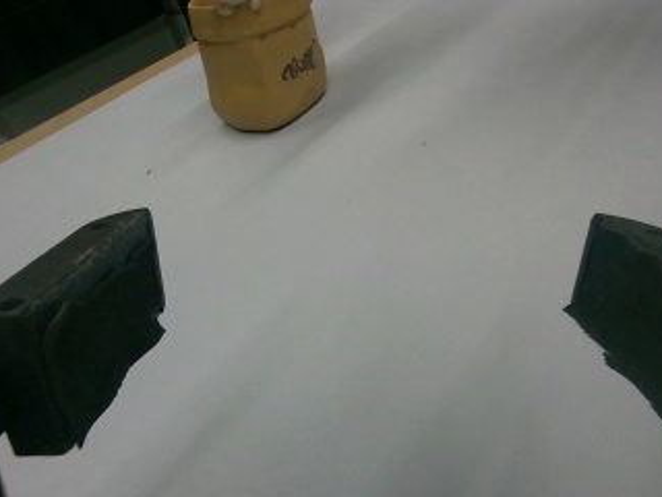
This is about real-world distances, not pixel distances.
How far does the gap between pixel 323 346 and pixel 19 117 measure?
5.553 ft

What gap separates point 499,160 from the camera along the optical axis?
232 millimetres

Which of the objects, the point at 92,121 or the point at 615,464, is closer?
the point at 615,464

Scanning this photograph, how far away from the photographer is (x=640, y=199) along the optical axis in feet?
0.634

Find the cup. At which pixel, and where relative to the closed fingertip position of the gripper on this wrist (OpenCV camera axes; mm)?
(257, 63), offset (-55, -113, 158)

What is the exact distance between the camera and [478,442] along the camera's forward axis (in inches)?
5.35

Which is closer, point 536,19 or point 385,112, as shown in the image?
point 385,112

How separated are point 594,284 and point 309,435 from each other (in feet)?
0.334

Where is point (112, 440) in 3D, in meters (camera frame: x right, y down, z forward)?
(-0.079, 0.069, 0.162)

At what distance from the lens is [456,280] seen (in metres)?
0.182

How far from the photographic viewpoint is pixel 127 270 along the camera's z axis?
0.276ft

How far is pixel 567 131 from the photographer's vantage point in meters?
0.237

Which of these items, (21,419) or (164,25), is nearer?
(21,419)

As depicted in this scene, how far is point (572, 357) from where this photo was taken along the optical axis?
0.489 ft

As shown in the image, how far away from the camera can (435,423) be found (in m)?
0.143

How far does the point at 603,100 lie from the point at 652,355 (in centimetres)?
23.0

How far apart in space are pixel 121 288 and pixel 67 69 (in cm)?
180.2

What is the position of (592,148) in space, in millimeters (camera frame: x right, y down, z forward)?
(132, -51, 224)
